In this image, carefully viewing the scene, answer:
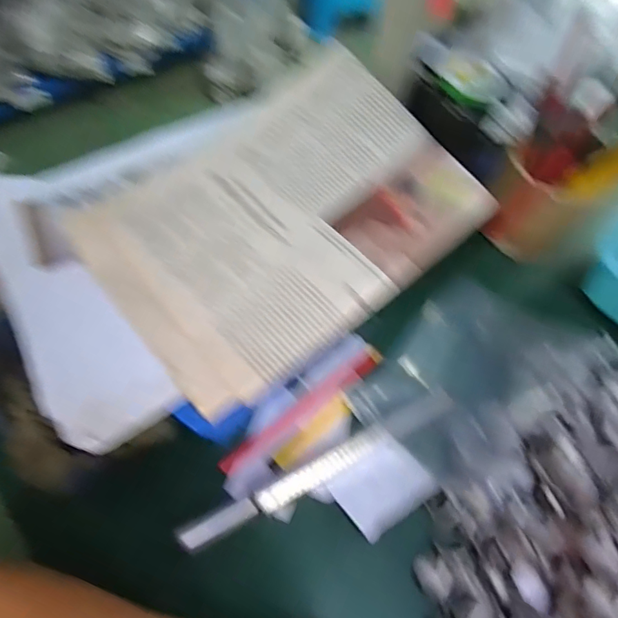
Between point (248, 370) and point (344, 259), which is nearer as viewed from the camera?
point (248, 370)

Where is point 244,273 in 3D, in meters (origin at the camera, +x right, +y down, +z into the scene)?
(-0.048, -0.027, 0.338)

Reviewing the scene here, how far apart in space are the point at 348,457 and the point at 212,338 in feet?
0.481

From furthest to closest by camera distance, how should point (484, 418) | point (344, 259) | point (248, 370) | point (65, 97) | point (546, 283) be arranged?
1. point (65, 97)
2. point (546, 283)
3. point (484, 418)
4. point (344, 259)
5. point (248, 370)

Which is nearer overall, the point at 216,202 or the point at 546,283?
the point at 216,202

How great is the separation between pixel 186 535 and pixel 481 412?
0.815ft

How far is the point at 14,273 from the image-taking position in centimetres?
31.9

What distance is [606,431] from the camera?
34.7cm

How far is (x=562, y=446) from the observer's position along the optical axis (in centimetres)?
34.2

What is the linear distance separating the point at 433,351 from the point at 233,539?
23.0 centimetres

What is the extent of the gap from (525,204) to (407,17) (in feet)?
0.680

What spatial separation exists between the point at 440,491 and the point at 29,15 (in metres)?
1.641

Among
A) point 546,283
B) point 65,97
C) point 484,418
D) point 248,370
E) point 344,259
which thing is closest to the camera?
point 248,370

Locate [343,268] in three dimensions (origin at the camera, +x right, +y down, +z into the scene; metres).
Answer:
(0.026, -0.030, 0.337)

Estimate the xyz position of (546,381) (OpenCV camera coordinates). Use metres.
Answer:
(0.201, 0.061, 0.386)

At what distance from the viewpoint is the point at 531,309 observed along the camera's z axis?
17.42 inches

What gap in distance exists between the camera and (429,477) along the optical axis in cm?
35.4

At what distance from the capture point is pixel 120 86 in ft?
5.415

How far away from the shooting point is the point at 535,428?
1.191 feet

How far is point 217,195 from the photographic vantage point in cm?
36.3

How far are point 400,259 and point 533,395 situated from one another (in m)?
0.163

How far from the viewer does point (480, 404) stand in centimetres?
38.5

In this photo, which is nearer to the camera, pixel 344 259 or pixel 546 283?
pixel 344 259
